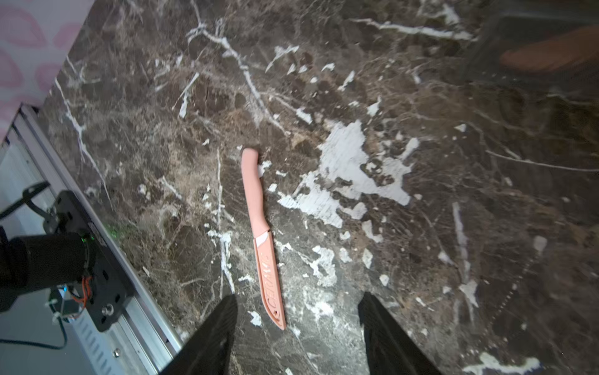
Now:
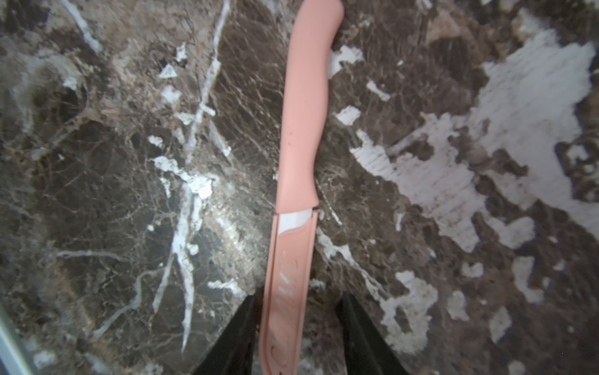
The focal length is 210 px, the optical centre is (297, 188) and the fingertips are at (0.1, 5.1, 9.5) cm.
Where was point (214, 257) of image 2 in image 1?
[238, 266]
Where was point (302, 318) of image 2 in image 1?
[277, 282]
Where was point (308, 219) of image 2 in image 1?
[267, 236]
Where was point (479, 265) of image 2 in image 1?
[347, 232]
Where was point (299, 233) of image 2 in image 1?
[265, 243]
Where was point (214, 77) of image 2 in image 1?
[221, 192]
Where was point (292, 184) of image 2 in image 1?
[256, 224]
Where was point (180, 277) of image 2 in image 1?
[227, 280]
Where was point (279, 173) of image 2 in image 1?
[251, 221]
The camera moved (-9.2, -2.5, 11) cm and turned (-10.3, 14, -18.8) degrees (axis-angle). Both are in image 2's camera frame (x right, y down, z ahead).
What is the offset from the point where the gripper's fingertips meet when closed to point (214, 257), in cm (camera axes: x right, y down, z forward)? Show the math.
Same point in image 1: (238, 266)
Lens distortion: small, but non-square pixels can throw off triangulation
Estimated depth ≈ 10.1 cm
Right of the camera ≈ -4.0 cm
Down from the camera ≈ 3.1 cm
Offset = (right, down, depth) - fingertips = (-4.0, 3.1, 10.1) - (0.1, 5.1, 9.5) = (-4.1, -2.0, 0.6) cm
Between the fingers? maybe
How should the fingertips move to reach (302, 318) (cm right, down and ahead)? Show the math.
Same point in image 1: (277, 282)
Lens distortion: small
With the camera's turn undone = (277, 282) rotated by (10.3, -14, 18.8) degrees = (202, 225)
Shift in x = 202 - 302 = -100 px
Pixels from centre = 202 - 297 = -95 px
Depth = (focal length * move right - pixels from centre * move ahead) / shift = (210 * (-9.2) - (-95) * 11) / (-100) = (-1932 - (-1045)) / (-100) = -887 / (-100) = 8.9 cm
Right of the camera ≈ 0.2 cm
Down from the camera ≈ 5.2 cm
Offset = (right, down, depth) - fingertips = (0.2, 5.2, 8.9) - (0.1, 5.1, 9.5) = (0.1, 0.1, -0.6) cm
Between the fingers? yes
